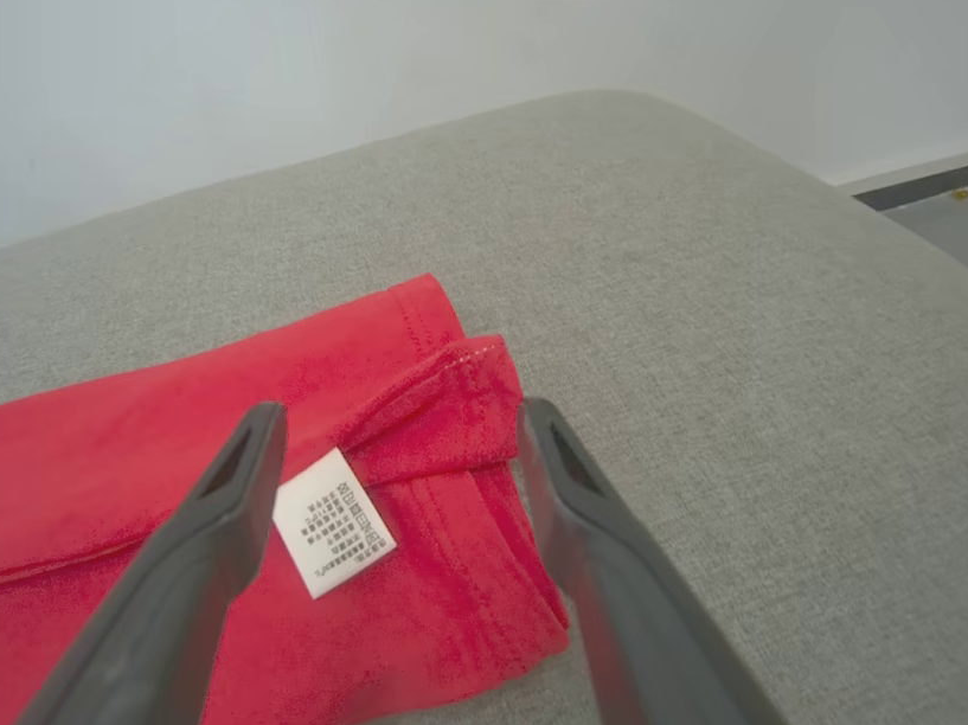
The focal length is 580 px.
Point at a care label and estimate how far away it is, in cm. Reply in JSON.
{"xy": [328, 521], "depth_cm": 15.4}
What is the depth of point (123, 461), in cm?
18.6
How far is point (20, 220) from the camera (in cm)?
57.3
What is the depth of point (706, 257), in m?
0.23
